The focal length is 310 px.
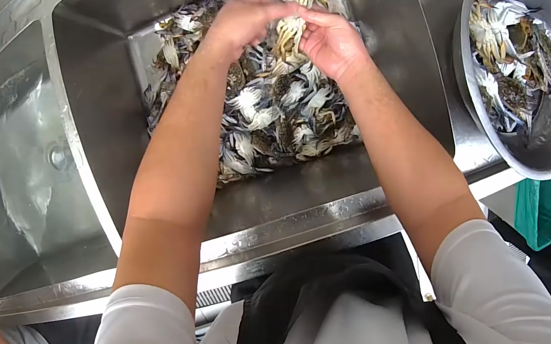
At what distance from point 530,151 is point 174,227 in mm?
581

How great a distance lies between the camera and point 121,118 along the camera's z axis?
2.176ft

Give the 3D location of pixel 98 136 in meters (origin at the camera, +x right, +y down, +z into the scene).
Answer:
(-0.383, -0.082, 0.580)

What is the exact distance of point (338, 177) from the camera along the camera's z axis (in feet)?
2.50

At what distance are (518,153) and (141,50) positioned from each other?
91.6 cm

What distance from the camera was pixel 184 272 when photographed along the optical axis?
28.5 centimetres

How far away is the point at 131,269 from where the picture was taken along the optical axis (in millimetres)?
259

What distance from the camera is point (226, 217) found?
2.699 feet

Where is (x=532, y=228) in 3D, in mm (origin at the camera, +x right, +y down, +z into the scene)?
(1011, 206, 872)

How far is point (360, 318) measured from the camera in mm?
227

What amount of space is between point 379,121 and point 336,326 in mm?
242

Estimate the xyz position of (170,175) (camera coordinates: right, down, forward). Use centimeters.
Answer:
(-10.9, 0.3, 30.4)

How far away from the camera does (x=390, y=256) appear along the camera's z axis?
53.0 centimetres

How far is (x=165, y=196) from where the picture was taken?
0.973 ft

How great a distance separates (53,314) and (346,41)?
2.635 feet

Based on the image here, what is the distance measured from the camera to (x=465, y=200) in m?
0.29
